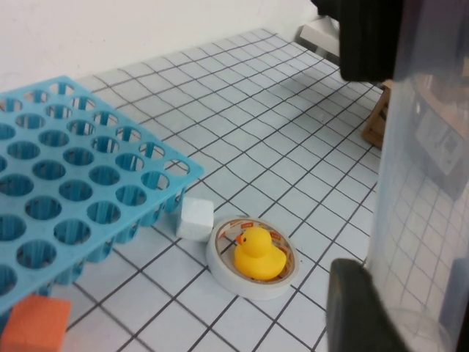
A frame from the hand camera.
Does the yellow rubber duck near (259, 260) fit in 80mm of space side to side? Return a boolean.
true
What's the camera depth reading for the yellow rubber duck near (259, 260)? Use millimetres. A rough figure will do.
421mm
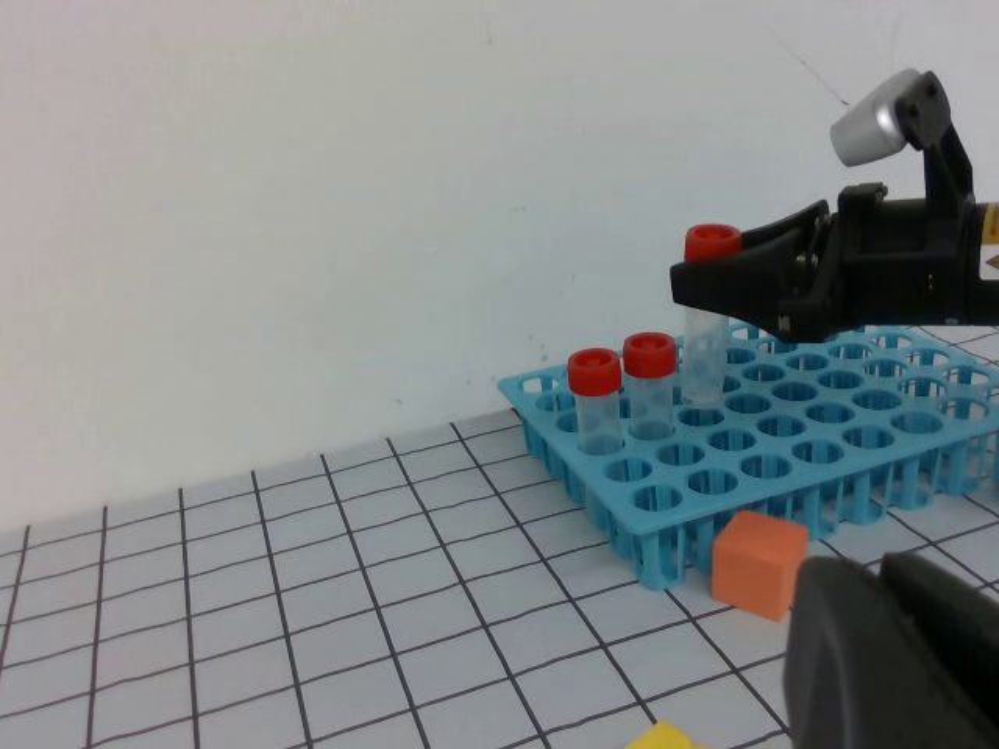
Does the cap near (595, 367) fit in 16mm of space side to side? Return a boolean.
false
What's the camera depth reading for the cap near (595, 367)? Use millimetres. A rough figure will do.
515mm
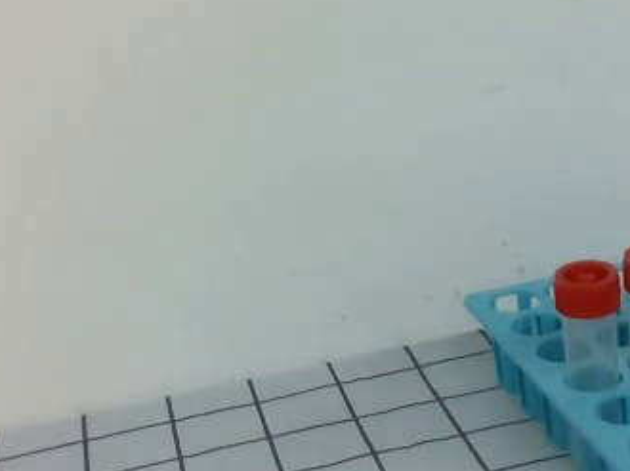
What's the camera depth reading for the cap near (587, 285)? Use millimetres. A rough figure will do.
516mm
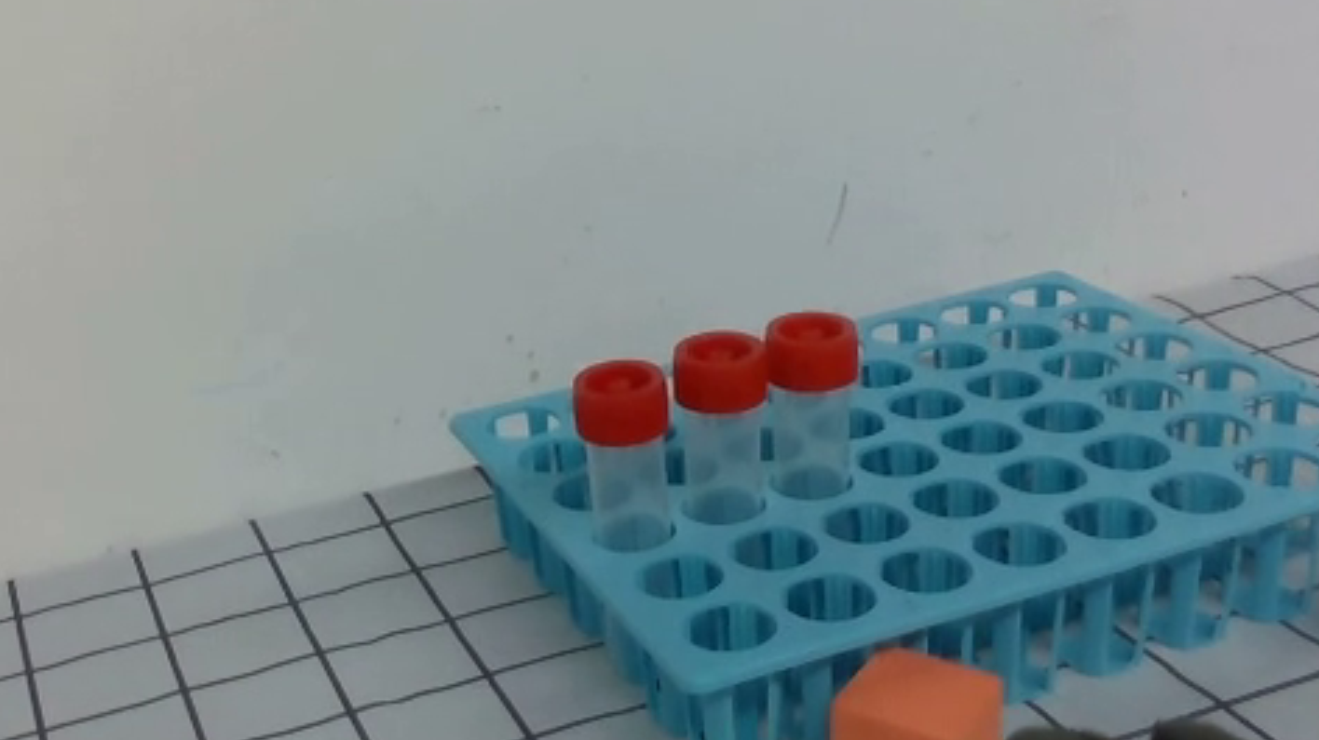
What's the camera depth reading for the cap near (618, 395)? Use millimetres. A rough figure will do.
512mm
